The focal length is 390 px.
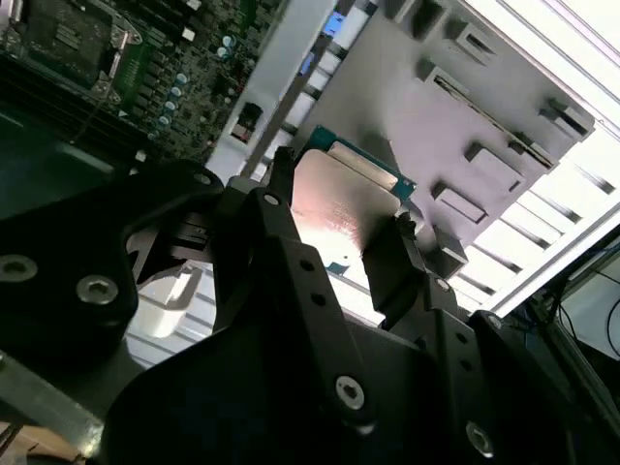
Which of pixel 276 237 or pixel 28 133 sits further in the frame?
pixel 28 133

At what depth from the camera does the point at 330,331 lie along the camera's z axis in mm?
72

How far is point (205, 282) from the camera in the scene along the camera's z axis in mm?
463

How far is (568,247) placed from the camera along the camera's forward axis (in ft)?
1.36

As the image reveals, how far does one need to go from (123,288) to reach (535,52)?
0.37 meters

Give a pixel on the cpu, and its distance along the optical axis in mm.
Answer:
(339, 207), 146 mm

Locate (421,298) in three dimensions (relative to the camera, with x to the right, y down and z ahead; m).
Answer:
(0.033, 0.020, 0.112)

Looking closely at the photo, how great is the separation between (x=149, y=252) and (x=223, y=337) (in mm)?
40

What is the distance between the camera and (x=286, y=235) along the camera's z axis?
97 millimetres

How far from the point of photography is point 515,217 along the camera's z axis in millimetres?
399

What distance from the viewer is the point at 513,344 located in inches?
3.96

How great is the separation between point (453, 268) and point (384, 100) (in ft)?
0.58

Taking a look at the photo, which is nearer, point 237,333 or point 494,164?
point 237,333

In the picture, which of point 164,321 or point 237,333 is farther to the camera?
point 164,321

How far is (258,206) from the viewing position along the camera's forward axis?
10.3 centimetres

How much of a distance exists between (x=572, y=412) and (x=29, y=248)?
0.374ft

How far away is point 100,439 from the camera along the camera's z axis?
0.174ft

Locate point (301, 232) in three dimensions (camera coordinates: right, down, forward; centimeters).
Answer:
(-0.3, 0.1, 15.1)
